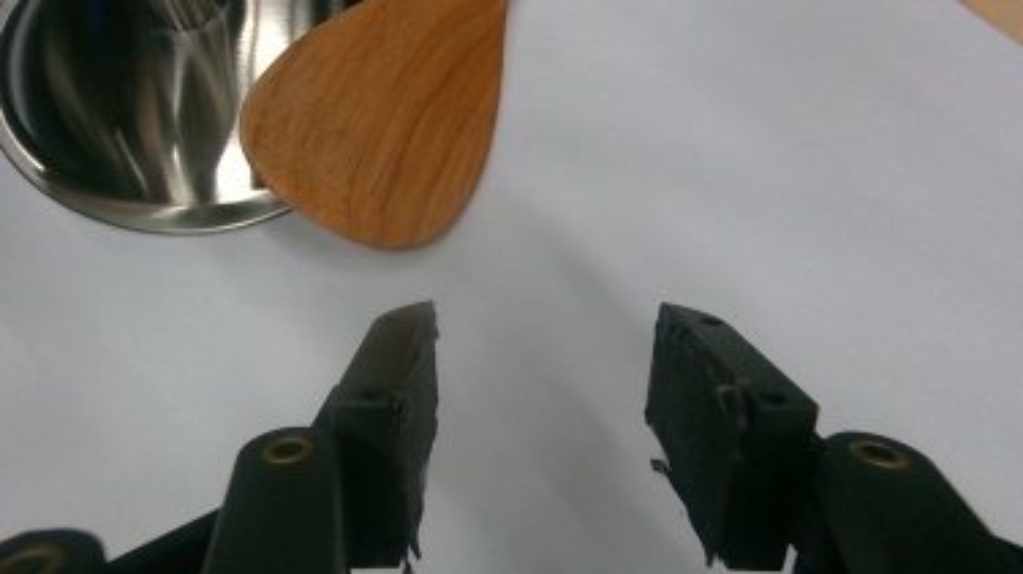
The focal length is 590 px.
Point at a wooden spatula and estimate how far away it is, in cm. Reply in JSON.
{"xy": [374, 102], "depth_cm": 19.8}
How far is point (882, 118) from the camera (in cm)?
22.9
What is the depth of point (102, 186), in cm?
19.3
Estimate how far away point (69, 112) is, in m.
0.20
